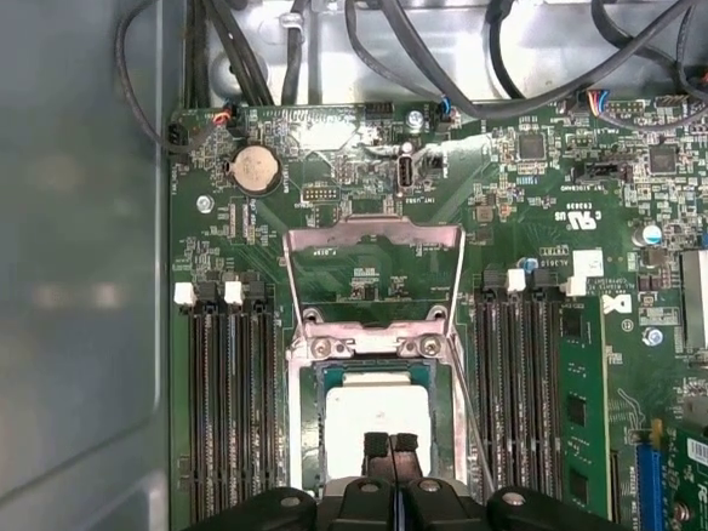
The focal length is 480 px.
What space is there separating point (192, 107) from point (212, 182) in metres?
0.045

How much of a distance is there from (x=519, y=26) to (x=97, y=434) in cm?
24.9

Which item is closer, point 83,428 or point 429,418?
point 83,428

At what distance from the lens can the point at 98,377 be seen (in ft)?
0.531

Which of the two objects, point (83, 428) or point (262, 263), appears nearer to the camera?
point (83, 428)

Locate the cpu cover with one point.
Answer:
(378,224)

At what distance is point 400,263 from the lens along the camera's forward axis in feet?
0.692

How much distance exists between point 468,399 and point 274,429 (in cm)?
8.4

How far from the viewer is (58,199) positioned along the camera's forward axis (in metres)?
0.144

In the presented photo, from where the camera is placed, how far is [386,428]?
7.66 inches

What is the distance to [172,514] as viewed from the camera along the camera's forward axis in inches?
8.10

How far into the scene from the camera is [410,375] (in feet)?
0.662

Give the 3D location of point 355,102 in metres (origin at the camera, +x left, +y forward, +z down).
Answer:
(-0.001, 0.230, -0.078)

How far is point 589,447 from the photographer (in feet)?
0.589

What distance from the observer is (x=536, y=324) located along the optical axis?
203mm

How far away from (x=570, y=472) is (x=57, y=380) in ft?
0.618

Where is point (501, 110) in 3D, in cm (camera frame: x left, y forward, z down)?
(-6.3, 20.4, -6.6)

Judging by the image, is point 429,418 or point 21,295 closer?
point 21,295
